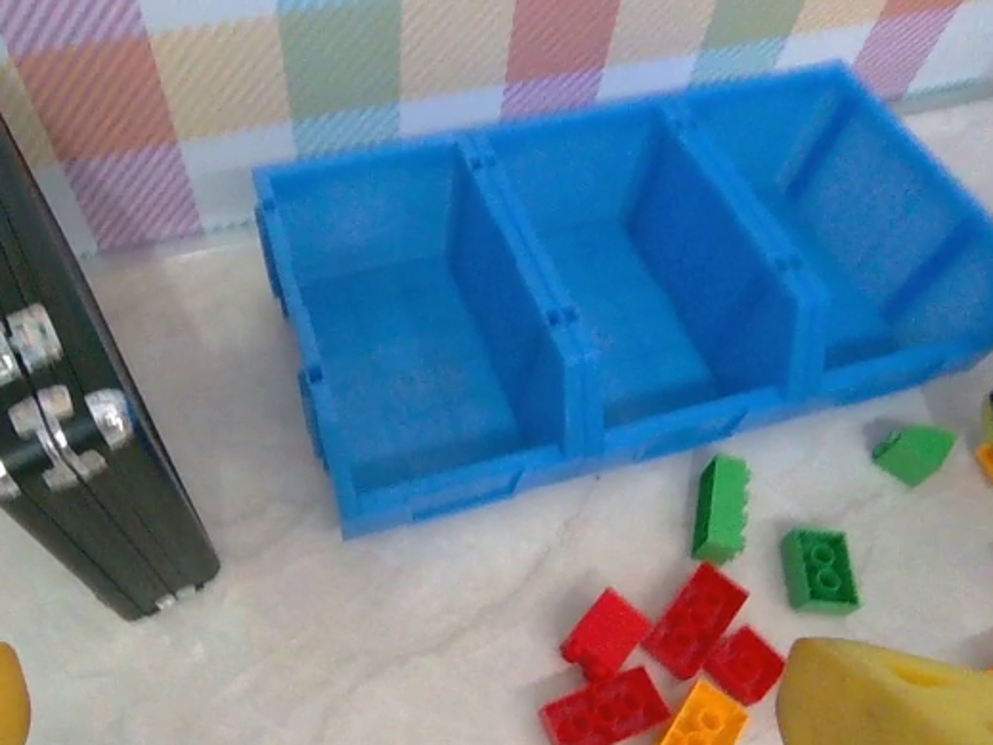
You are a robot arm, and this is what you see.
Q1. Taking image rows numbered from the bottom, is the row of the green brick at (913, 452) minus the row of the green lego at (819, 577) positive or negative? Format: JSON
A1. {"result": "positive"}

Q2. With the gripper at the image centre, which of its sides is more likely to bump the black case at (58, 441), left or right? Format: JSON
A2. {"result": "left"}

